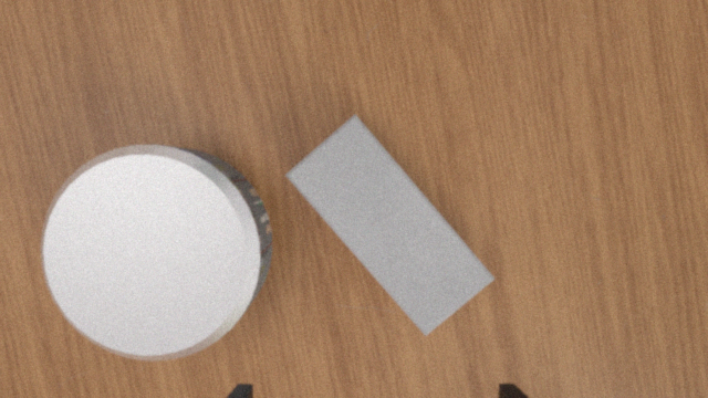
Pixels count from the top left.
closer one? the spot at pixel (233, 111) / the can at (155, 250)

the can at (155, 250)

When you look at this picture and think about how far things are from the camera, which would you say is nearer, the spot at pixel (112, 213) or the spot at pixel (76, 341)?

the spot at pixel (112, 213)

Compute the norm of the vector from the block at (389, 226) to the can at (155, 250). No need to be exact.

9 centimetres

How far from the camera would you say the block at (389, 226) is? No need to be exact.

18 centimetres

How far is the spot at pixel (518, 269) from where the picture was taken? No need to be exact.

20 centimetres

